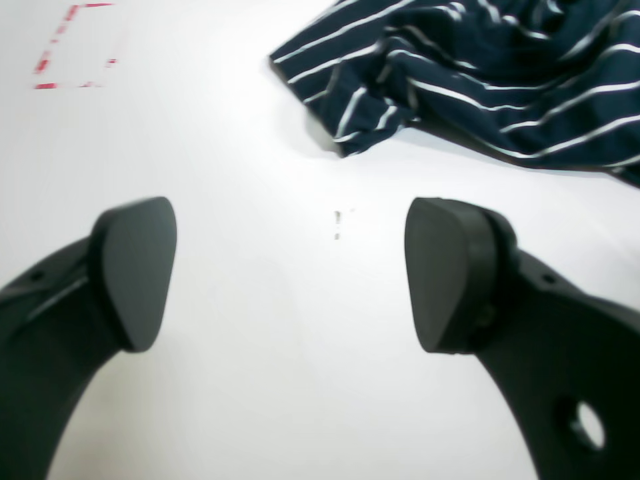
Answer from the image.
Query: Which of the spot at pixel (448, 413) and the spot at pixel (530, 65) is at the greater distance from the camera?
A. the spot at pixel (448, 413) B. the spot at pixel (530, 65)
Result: B
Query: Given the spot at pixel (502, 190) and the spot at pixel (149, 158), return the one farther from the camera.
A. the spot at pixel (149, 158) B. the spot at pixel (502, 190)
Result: A
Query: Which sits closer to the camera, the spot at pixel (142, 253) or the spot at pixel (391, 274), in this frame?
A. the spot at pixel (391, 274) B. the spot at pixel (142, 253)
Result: B
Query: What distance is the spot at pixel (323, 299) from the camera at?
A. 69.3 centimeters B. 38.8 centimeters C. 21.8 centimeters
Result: C
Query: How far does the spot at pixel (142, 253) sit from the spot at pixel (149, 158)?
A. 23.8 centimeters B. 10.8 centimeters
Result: A
